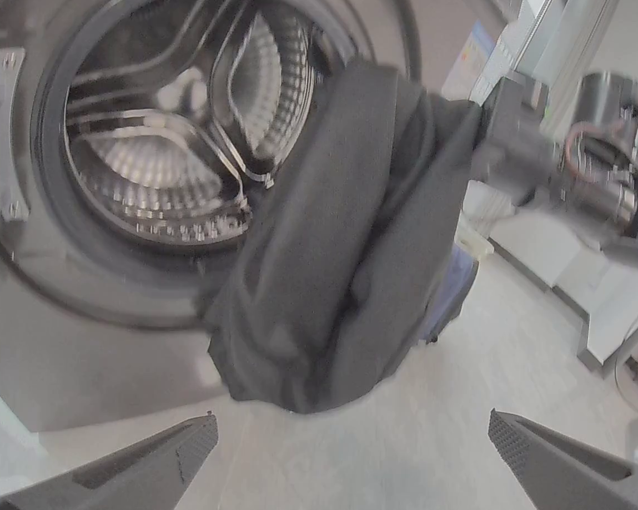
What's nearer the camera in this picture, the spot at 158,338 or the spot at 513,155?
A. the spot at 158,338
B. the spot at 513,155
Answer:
B
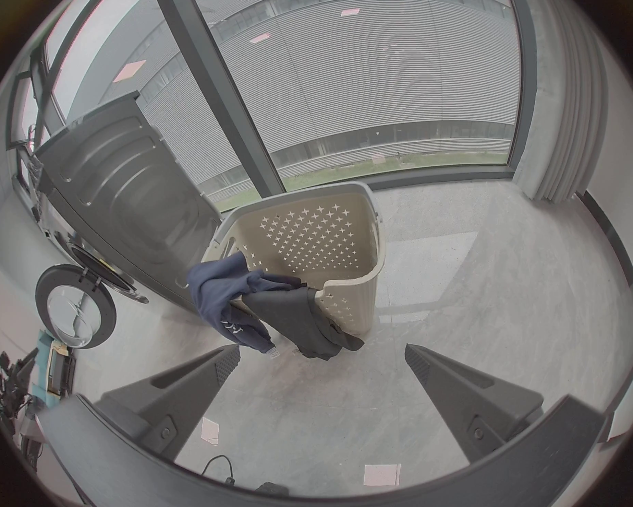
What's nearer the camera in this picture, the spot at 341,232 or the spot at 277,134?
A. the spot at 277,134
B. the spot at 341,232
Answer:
B
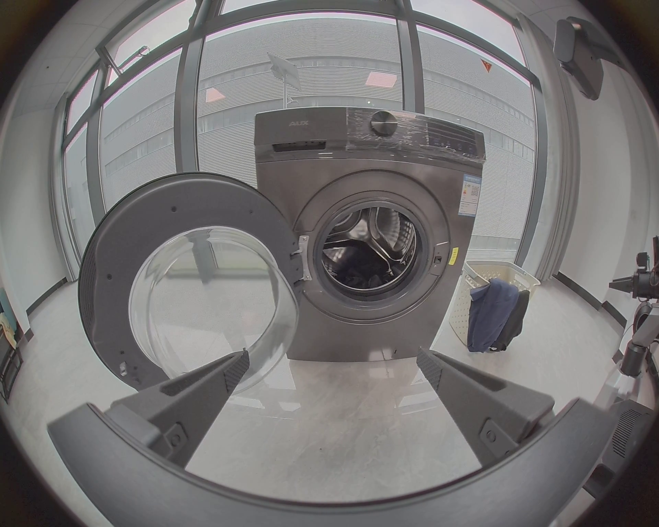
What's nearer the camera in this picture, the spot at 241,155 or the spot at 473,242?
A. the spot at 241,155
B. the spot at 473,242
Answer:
A
